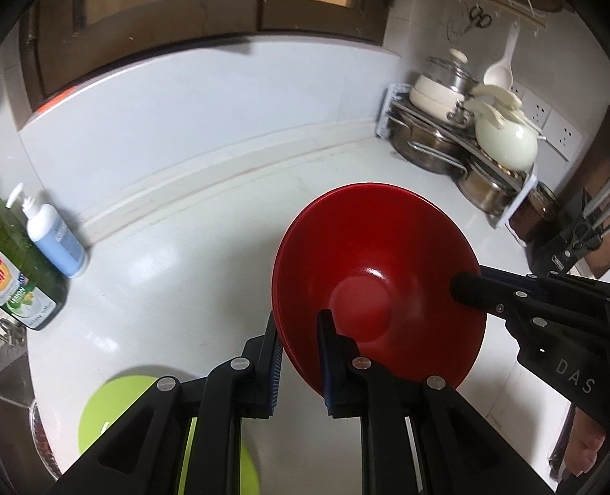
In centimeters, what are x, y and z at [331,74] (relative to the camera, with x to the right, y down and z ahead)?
(5.5, -34.4, 39.5)

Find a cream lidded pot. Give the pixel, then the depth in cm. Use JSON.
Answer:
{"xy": [434, 95], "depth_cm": 41.0}

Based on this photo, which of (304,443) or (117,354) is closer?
(304,443)

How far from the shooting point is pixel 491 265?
14.48 inches

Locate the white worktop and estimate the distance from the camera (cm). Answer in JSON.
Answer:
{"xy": [191, 256], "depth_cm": 32.0}

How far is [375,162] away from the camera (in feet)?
1.699

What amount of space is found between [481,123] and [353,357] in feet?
1.755

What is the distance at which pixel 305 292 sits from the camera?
0.420 feet

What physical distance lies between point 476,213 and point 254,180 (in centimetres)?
49.4

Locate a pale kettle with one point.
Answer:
(505, 138)

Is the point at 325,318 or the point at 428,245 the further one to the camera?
the point at 428,245

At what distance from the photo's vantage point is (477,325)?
10.7 centimetres

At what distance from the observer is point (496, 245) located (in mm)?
403

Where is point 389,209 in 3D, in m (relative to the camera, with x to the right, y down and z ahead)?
(0.050, -0.022, 0.138)

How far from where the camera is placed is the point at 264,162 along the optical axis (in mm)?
452

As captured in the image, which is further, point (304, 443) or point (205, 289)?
point (205, 289)

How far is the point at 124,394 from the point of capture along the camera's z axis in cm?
17.4

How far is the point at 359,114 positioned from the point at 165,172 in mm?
456

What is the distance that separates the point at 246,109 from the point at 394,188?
1.115ft

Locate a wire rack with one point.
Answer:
(505,176)

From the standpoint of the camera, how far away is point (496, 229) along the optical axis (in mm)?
439
